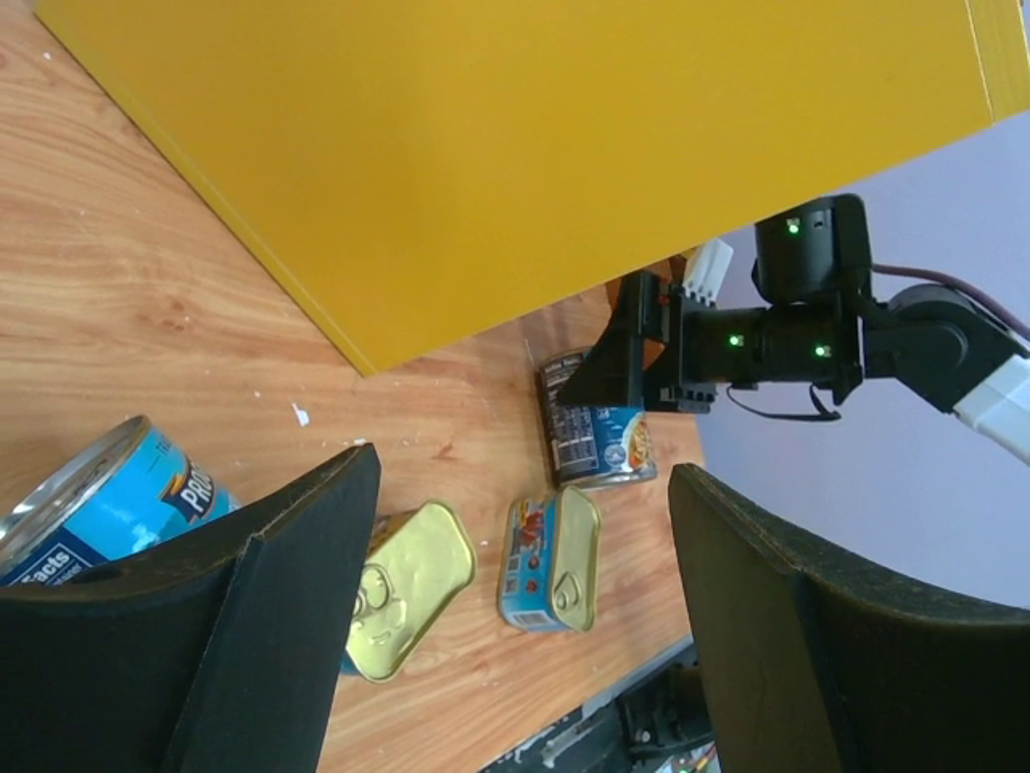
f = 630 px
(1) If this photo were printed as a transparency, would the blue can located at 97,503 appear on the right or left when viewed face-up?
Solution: Left
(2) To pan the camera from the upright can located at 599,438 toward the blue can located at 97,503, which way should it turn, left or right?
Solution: Left
